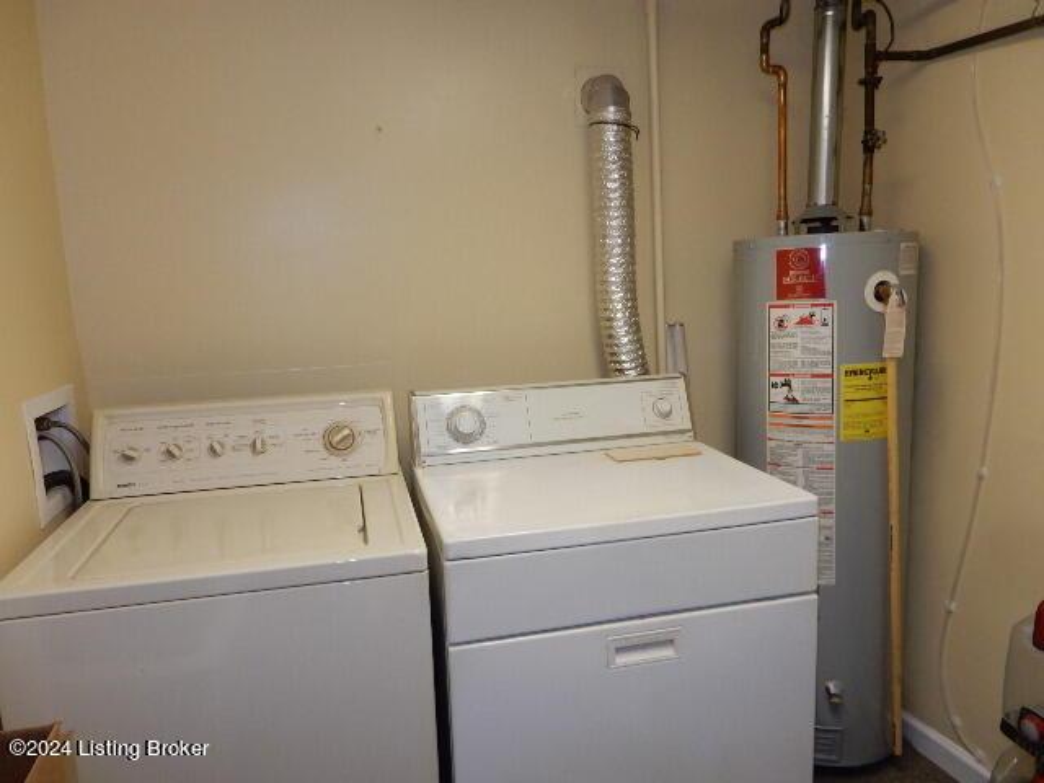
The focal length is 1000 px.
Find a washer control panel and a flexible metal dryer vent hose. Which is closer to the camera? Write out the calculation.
Washer control panel: pixel (242, 442), depth ≈ 231.2 cm
Flexible metal dryer vent hose: pixel (614, 222), depth ≈ 255.5 cm
Compare the depths: 231.2 < 255.5
Answer: washer control panel
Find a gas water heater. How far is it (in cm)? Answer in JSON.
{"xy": [829, 447], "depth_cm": 245.1}
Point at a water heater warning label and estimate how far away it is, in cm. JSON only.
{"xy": [805, 408], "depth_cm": 245.8}
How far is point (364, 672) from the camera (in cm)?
186.2
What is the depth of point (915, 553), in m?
2.633
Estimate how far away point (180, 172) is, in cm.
244.0
